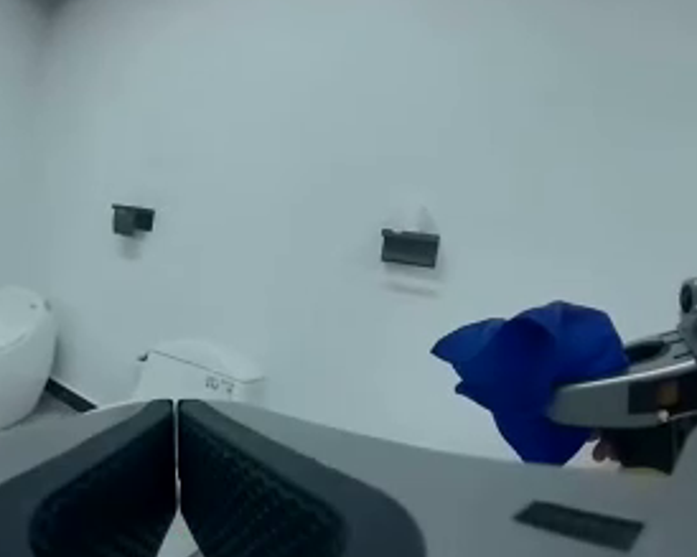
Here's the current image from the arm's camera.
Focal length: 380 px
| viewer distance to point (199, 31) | 1.366 m |
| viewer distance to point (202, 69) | 1.373 m |
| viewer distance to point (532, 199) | 1.217 m |
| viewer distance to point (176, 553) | 0.983 m |
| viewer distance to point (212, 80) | 1.368 m |
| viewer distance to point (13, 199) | 1.560 m |
